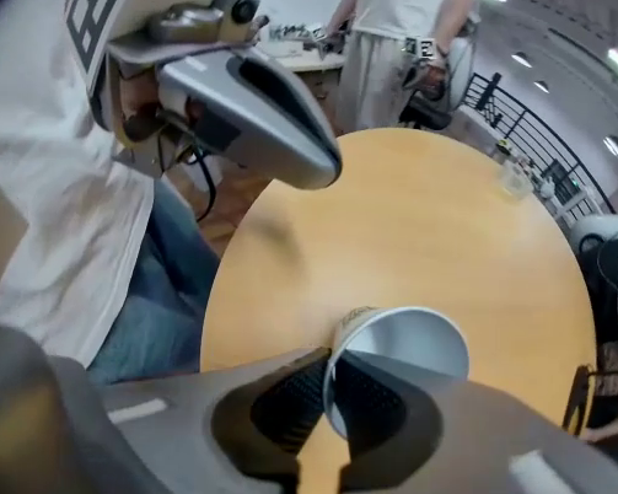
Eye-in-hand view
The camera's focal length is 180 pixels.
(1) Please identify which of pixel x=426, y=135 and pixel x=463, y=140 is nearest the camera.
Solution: pixel x=426, y=135
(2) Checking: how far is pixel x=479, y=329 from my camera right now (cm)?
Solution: 17.5 cm
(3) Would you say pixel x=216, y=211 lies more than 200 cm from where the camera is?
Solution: nope
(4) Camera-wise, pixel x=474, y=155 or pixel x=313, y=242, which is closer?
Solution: pixel x=313, y=242
